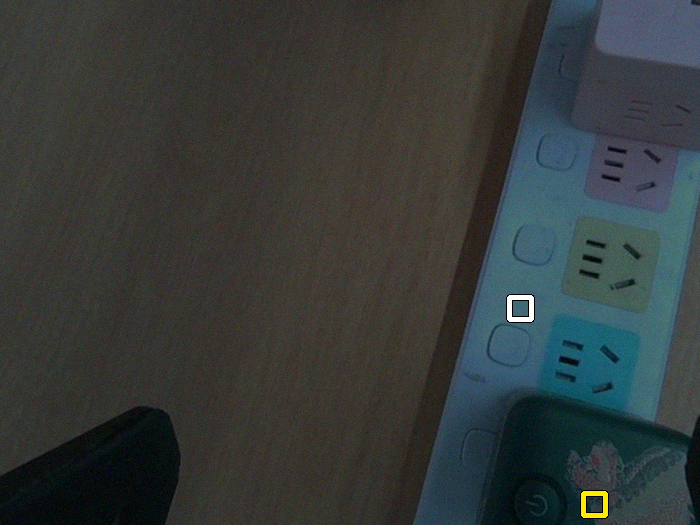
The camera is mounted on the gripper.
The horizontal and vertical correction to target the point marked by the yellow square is 1.7in to the right and 2.2in down.
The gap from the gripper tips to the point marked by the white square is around 5.1in.
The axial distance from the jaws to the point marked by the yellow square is 1.2in.
